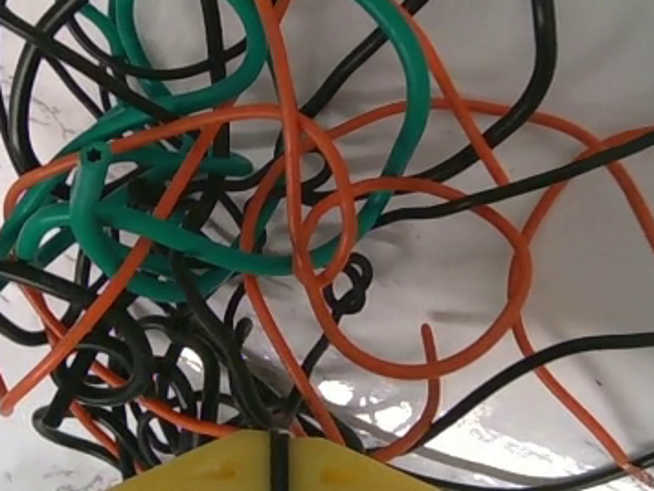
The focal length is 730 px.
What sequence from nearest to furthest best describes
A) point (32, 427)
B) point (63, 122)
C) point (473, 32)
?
1. point (473, 32)
2. point (63, 122)
3. point (32, 427)

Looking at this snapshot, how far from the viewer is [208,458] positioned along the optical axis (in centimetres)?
8.3

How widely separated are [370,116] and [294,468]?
0.062m

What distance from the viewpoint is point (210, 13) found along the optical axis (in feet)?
0.421

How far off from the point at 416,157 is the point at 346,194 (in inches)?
0.89

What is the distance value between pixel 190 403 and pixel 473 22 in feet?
0.278

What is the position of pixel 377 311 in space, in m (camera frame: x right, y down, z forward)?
(0.009, 0.012, 0.133)

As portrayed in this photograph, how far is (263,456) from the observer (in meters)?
0.084

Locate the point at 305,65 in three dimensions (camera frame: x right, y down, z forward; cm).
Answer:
(-0.4, -3.2, 12.9)

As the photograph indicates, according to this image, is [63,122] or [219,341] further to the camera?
[63,122]

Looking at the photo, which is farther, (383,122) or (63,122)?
(63,122)

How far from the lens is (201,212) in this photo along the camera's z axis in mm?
121

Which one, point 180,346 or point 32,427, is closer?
point 180,346

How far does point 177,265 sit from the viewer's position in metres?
0.112

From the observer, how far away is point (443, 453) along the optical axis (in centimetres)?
13.4

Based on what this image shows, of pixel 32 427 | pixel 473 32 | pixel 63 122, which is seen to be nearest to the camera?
pixel 473 32

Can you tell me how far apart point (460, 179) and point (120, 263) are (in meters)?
0.057

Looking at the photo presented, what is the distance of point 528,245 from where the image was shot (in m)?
0.120

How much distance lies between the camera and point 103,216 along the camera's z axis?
98mm

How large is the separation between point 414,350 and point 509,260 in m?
0.024

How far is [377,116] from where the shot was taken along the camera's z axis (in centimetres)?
12.2

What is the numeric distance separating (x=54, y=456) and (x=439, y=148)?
0.396 feet

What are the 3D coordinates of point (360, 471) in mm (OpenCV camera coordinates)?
(4, 24, 81)
